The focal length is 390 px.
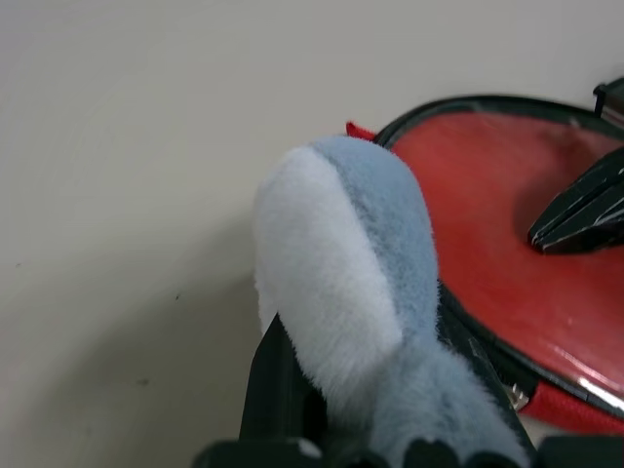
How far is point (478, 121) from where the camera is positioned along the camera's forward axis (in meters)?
0.195

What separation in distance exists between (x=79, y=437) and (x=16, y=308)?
0.199 ft

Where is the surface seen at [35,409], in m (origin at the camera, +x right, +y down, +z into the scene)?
(-0.093, 0.056, 0.126)

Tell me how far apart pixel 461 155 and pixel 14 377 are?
7.95 inches

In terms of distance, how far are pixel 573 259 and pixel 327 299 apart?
0.131 metres

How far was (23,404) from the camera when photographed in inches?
4.99

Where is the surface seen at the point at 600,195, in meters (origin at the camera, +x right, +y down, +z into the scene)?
(0.108, -0.018, 0.141)

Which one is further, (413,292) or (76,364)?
(76,364)

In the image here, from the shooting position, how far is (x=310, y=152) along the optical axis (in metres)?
0.074

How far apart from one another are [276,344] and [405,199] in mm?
36

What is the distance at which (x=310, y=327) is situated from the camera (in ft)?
0.206

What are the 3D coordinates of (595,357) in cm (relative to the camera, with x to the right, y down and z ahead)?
(9.0, 3.7, 12.0)

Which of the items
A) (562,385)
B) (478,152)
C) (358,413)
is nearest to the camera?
(358,413)

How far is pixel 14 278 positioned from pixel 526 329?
0.645 feet

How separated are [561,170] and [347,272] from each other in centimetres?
16.6

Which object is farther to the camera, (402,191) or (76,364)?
(76,364)

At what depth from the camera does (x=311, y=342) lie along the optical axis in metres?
0.062

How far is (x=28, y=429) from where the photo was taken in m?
0.122

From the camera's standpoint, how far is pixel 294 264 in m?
0.067

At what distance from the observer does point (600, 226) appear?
138 mm

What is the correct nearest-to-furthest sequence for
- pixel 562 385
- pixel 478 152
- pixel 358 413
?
pixel 358 413 → pixel 562 385 → pixel 478 152

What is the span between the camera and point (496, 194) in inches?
6.50
